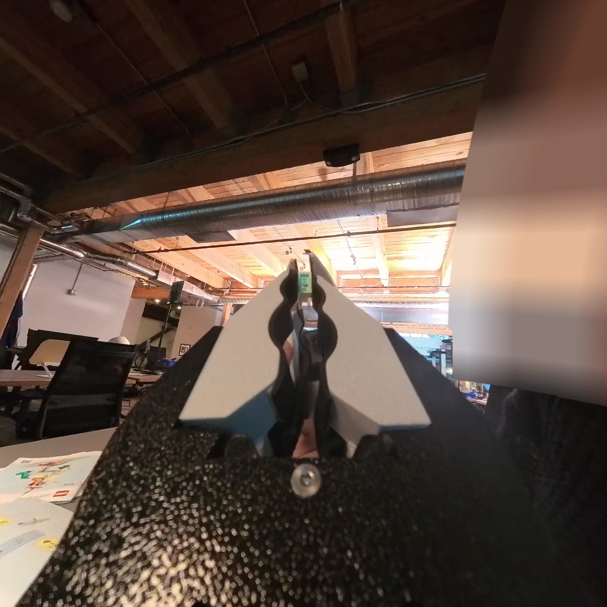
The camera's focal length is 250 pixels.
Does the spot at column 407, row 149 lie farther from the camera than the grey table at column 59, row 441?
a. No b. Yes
b

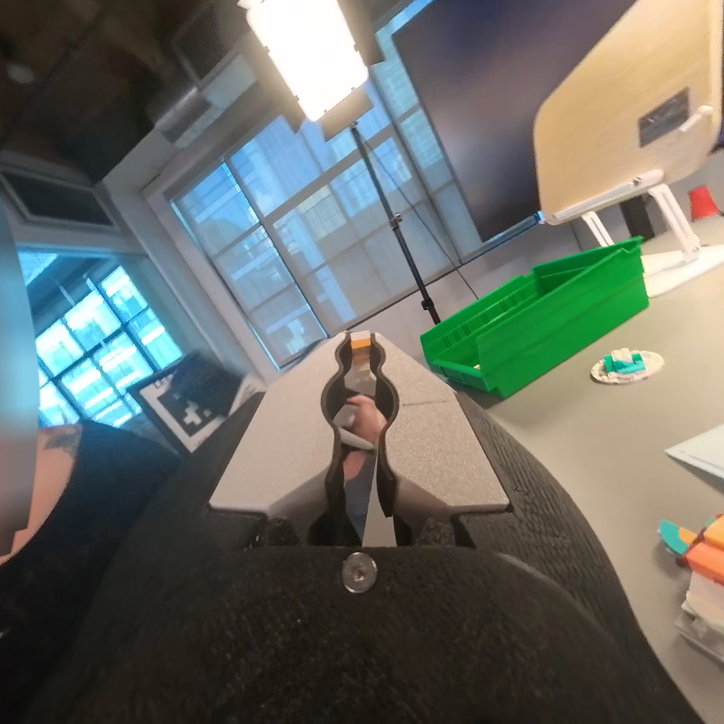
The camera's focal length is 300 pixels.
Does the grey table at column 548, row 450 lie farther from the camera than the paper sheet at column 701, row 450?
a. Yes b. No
a

